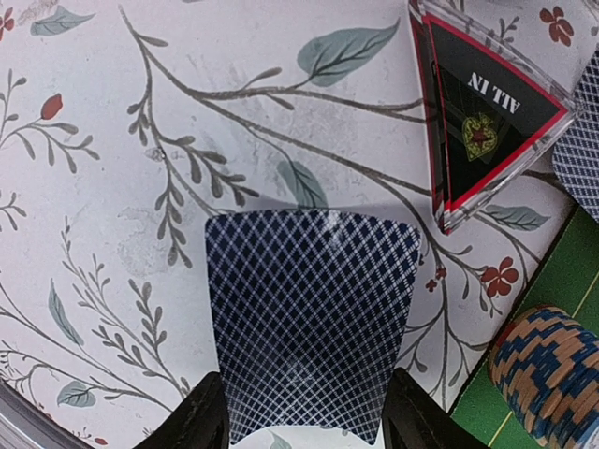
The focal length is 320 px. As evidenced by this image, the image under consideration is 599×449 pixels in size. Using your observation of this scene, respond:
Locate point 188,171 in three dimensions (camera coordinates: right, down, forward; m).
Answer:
(-0.032, -0.014, 0.086)

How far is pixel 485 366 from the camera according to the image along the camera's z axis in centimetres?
9.9

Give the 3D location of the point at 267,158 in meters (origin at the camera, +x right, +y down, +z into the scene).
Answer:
(-0.009, -0.017, 0.085)

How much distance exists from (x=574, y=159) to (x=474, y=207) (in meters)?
0.048

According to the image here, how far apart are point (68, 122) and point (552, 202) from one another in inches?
6.54

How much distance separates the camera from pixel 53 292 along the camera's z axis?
0.311 ft

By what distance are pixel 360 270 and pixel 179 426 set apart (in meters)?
0.062

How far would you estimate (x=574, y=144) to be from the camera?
0.082 m

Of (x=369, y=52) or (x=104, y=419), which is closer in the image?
(x=369, y=52)

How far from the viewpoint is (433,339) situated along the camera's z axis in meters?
0.098

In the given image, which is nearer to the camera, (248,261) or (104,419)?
(248,261)

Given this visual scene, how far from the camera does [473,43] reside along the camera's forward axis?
74mm

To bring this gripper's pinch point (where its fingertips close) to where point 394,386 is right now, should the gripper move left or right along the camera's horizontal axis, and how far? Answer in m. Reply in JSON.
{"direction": "right", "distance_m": 0.027}

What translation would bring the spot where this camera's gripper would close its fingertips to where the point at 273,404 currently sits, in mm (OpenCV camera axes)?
(-11, 9, 2)

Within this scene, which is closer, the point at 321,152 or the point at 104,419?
the point at 321,152

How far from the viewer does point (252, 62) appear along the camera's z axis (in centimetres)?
7.9

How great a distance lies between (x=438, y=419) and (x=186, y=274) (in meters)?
0.081

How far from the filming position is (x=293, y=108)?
0.270 feet

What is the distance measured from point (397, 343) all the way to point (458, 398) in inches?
2.00

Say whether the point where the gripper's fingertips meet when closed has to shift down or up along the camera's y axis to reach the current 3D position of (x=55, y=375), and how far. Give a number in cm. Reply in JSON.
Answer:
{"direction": "down", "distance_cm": 1.8}

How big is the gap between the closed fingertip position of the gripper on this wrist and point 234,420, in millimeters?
29

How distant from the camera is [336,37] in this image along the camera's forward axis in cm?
7.8

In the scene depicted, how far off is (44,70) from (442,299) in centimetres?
15.7

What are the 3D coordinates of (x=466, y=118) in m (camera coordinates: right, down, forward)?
(0.047, -0.030, 0.079)

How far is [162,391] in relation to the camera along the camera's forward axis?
0.104 meters
